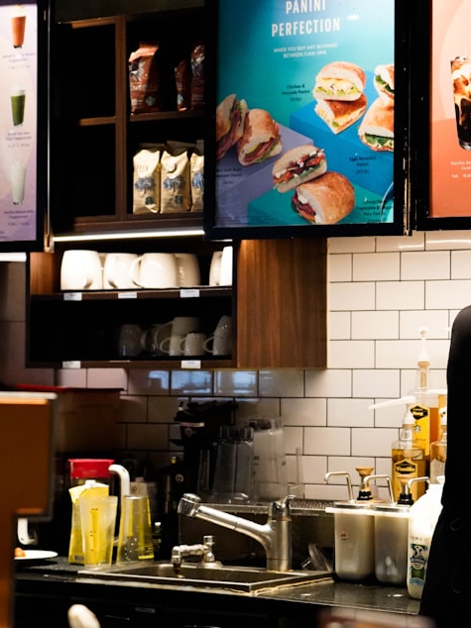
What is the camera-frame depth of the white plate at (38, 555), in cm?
438.7
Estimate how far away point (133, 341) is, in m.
4.668
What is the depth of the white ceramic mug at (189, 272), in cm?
462.5
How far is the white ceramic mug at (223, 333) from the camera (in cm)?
443.8
